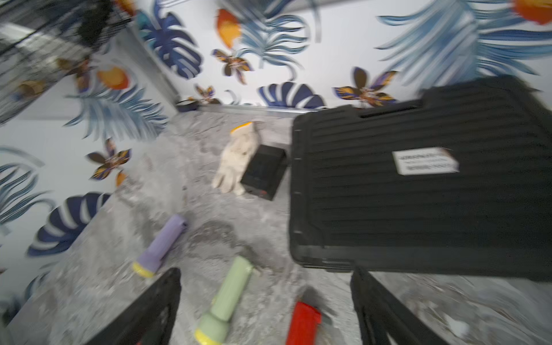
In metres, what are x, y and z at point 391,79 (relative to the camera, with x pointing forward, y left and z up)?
(0.402, -0.260, 0.174)

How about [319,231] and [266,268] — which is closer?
[319,231]

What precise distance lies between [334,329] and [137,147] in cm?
77.1

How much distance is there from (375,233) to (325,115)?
0.22m

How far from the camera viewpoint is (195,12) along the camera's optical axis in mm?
471

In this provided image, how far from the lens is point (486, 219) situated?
0.725 feet

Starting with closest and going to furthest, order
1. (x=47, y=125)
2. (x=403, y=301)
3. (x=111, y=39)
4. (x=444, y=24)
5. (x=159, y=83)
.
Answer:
(x=403, y=301)
(x=444, y=24)
(x=47, y=125)
(x=111, y=39)
(x=159, y=83)

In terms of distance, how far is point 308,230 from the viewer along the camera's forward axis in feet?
0.91

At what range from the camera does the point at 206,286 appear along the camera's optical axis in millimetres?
356

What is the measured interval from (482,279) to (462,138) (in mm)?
177

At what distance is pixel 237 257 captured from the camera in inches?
13.21

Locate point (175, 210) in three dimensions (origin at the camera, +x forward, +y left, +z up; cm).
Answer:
(47.8, 22.8, -9.6)

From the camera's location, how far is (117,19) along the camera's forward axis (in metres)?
0.52

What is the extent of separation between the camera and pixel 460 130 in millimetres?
284

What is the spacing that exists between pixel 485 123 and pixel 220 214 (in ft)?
1.55

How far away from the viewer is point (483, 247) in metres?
0.21

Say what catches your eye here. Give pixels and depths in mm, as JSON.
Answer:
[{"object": "black case", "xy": [418, 194], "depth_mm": 257}]

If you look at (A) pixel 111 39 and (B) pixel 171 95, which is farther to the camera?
(B) pixel 171 95
